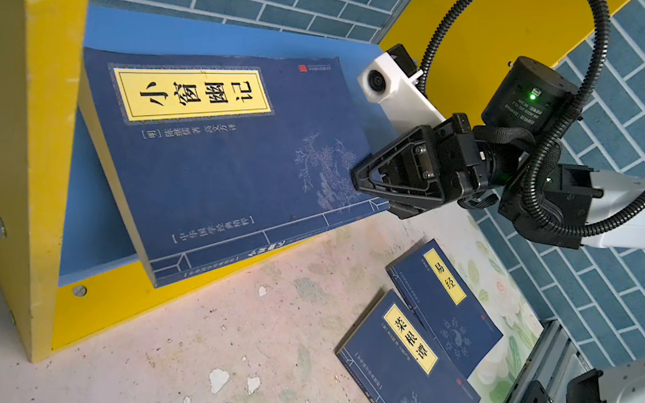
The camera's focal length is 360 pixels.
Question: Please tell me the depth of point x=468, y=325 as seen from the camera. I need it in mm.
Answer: 559 mm.

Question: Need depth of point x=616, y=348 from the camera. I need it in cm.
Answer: I'd estimate 69 cm.

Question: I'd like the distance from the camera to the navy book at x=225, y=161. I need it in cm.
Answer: 23 cm or so.

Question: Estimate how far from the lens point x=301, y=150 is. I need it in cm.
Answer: Looks like 26 cm.

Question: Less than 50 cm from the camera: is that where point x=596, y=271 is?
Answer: Nope

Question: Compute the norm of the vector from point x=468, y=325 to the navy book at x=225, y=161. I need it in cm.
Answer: Roughly 49 cm.

